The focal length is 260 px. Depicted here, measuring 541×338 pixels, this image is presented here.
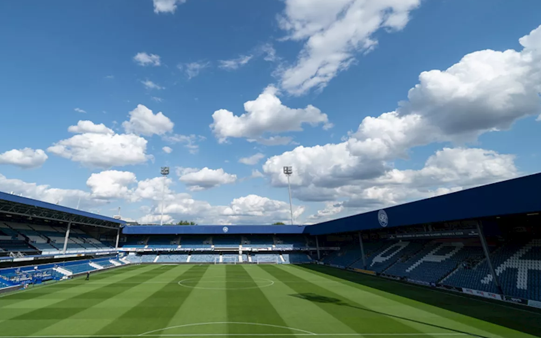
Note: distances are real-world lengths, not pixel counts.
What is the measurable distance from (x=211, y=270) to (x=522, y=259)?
37762 mm

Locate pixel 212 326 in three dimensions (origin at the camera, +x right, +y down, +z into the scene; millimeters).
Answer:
(-3125, 8535, 14273)

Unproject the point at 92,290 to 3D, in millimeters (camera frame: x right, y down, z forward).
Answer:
(-16949, 11556, 24958)

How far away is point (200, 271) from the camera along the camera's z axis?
41278 millimetres

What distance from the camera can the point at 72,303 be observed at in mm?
19662

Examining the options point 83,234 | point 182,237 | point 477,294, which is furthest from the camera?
point 182,237

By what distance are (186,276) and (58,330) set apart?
22180 mm

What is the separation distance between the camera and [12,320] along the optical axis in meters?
15.5

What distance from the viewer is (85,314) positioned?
1666cm

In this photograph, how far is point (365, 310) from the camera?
17.6 m

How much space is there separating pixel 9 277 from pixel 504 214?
46.6 metres

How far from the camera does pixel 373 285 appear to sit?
28043mm

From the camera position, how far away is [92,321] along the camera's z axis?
1514cm

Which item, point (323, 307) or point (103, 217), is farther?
point (103, 217)

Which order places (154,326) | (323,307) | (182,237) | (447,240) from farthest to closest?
(182,237) → (447,240) → (323,307) → (154,326)

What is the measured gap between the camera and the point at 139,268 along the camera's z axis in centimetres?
4510

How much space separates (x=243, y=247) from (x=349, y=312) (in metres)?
44.8

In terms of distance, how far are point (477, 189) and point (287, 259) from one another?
43.1m

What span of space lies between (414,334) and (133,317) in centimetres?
1575

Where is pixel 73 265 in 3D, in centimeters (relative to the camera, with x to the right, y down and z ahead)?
(-2973, 1459, 3967)

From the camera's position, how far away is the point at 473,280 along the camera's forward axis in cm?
2398

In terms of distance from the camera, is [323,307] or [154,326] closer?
[154,326]

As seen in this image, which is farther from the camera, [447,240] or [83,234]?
[83,234]
